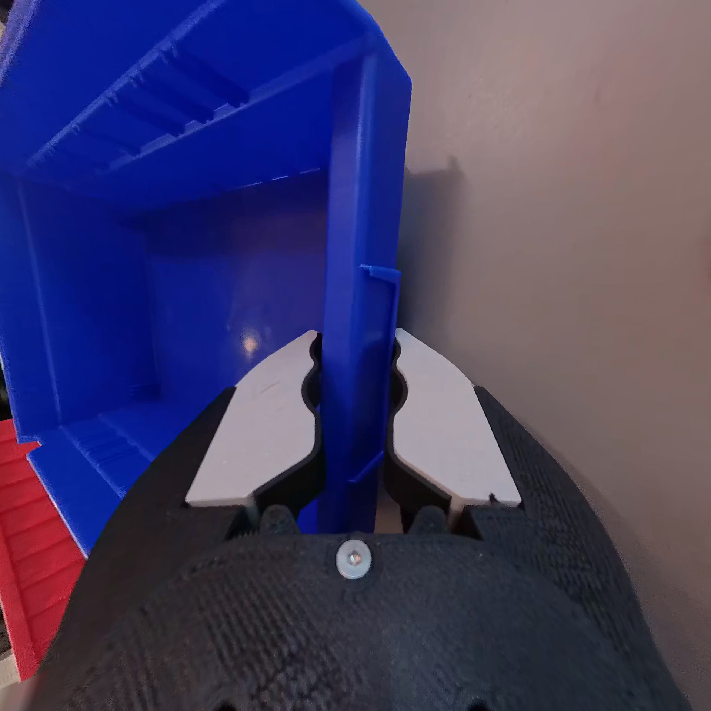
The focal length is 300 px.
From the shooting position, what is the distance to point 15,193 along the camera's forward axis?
0.686 ft

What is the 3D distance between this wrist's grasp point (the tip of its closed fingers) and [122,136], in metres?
0.151

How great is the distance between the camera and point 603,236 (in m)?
0.097

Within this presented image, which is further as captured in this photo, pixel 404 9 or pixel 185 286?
pixel 185 286

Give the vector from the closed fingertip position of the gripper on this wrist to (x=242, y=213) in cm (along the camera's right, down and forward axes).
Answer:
(-7.2, -8.2, 4.7)

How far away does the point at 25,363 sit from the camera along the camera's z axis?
0.231 meters

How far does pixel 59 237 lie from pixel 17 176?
4.1cm

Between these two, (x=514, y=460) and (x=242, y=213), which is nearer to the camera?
(x=514, y=460)

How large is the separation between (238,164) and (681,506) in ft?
0.762

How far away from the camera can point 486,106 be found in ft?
0.364

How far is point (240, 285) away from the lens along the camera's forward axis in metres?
0.203

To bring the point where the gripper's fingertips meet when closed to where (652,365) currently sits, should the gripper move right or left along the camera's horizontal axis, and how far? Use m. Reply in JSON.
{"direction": "right", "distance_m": 0.095}

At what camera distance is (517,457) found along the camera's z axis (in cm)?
7.2

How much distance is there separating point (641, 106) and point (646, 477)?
115 mm

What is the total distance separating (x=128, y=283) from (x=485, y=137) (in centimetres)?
30.5

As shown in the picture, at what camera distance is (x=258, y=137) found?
131 millimetres

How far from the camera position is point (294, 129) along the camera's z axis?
0.122m

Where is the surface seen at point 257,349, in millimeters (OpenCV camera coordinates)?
(-67, -4, 203)

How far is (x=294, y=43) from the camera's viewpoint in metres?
0.085

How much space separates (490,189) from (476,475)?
0.344 ft

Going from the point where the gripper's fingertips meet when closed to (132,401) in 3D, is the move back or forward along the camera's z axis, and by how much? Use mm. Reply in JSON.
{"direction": "forward", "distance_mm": 147}

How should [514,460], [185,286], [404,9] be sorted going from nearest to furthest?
[514,460]
[404,9]
[185,286]

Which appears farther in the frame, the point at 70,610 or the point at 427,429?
the point at 427,429

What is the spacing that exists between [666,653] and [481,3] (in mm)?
238

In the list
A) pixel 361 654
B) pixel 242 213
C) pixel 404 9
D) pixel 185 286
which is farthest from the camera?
pixel 185 286

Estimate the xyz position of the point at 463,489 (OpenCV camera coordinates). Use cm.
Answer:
(2.3, 2.9, 6.5)

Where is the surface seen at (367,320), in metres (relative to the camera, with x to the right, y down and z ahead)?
(0.004, -0.012, 0.105)
